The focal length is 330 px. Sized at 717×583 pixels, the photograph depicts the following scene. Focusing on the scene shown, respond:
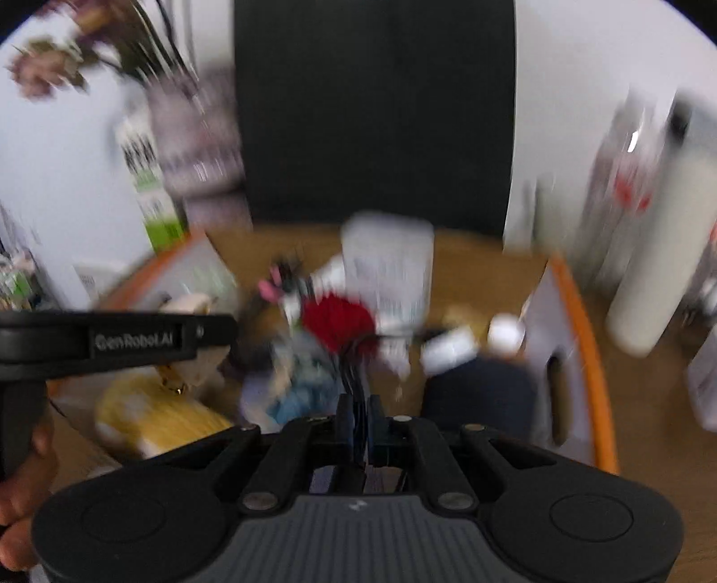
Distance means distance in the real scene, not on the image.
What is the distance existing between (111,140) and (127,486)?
0.713 m

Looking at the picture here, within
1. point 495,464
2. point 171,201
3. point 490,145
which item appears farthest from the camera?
point 171,201

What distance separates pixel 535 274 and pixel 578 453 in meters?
0.154

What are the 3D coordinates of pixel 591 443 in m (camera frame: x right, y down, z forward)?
(0.108, 0.057, 0.122)

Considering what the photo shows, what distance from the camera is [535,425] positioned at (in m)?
0.183

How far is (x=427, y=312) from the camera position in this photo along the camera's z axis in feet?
0.882

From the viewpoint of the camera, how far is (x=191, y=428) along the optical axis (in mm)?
164

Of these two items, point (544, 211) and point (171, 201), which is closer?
point (544, 211)

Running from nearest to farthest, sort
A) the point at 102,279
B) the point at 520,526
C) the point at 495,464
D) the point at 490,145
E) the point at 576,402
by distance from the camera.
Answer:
the point at 520,526 < the point at 495,464 < the point at 576,402 < the point at 490,145 < the point at 102,279

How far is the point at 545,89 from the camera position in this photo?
0.237 metres

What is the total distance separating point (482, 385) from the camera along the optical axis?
0.196m

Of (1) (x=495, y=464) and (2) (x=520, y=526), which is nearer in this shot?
(2) (x=520, y=526)

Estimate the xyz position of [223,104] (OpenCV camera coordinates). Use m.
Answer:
(-0.146, -0.231, 0.277)

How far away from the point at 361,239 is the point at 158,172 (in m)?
0.323

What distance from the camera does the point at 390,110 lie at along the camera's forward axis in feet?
0.731

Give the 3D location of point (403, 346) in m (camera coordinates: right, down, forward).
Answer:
(0.031, 0.018, 0.244)

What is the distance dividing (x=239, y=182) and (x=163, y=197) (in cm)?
13.8

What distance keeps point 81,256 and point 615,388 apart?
1280 mm

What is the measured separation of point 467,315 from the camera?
0.925ft

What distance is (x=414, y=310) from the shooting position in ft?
0.806

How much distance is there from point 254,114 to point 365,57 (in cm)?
11.8

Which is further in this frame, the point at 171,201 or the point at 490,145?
the point at 171,201

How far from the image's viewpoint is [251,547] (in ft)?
0.137
